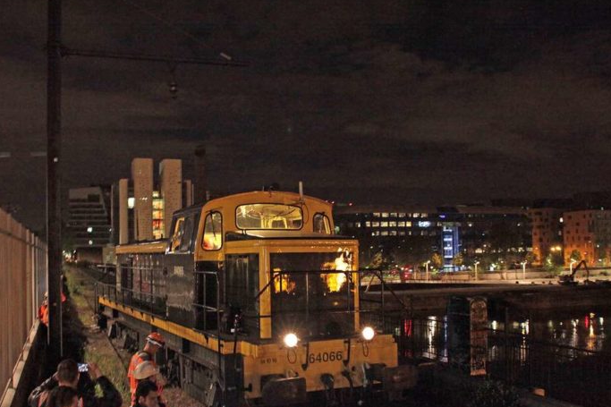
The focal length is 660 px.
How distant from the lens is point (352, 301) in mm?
10515

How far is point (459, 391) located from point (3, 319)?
23.7 feet

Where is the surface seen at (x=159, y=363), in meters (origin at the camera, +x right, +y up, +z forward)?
(-2.88, -3.16, 12.75)

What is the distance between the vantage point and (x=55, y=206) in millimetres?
10668

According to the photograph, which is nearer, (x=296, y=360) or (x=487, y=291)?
(x=296, y=360)

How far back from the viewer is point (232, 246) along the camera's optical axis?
10.3m

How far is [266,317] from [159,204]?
1953 inches

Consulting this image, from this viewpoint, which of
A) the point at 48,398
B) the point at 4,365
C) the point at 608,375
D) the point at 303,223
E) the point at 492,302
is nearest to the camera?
the point at 48,398

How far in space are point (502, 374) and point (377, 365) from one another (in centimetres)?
514

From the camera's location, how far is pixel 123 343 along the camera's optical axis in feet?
54.7

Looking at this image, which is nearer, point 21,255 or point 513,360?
point 21,255

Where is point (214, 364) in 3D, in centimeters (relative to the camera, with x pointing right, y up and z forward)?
(-133, -235, 945)

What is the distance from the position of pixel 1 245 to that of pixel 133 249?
880 centimetres

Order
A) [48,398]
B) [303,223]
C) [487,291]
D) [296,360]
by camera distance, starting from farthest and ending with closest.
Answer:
[487,291] > [303,223] > [296,360] > [48,398]

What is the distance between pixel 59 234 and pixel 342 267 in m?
4.64

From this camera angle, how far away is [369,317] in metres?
11.9

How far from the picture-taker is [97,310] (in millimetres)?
20780

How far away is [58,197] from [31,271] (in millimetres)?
2607

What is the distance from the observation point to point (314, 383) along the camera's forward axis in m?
9.47

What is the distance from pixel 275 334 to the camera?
9.97 m

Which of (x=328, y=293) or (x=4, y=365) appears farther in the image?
(x=328, y=293)

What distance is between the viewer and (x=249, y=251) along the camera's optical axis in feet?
33.0

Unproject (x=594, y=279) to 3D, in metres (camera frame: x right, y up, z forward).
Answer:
(29.05, -7.71, 66.90)
